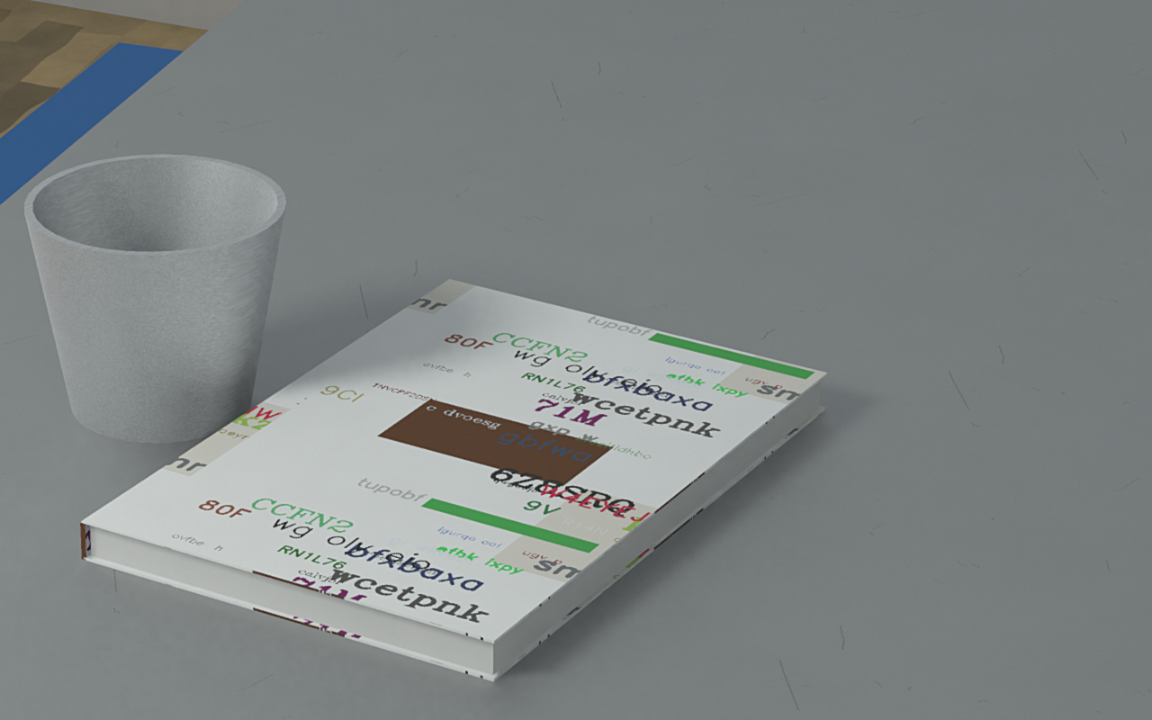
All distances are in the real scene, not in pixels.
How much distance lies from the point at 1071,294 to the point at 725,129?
0.210 m

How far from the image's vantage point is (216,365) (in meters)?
1.437

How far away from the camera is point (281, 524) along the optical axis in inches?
53.50

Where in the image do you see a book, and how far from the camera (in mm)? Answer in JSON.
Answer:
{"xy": [458, 476], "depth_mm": 1393}

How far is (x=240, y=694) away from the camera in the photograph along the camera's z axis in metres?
1.285

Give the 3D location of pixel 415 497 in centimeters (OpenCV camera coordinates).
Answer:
(-5.4, 4.6, 137.8)

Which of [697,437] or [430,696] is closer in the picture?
[430,696]

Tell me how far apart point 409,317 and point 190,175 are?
0.321 feet

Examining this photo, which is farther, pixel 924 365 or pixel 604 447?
pixel 924 365

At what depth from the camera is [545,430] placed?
4.680 ft

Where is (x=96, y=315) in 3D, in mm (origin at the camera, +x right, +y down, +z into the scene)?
(-166, -15, 1420)

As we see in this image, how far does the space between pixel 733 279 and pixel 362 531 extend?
27.8 cm

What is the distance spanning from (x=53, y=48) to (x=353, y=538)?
9.291ft

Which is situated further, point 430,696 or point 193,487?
point 193,487

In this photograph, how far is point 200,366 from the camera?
4.700 ft

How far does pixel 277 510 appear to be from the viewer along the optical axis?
4.488 feet

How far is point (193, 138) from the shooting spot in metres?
1.709

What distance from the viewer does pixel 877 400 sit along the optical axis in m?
1.487
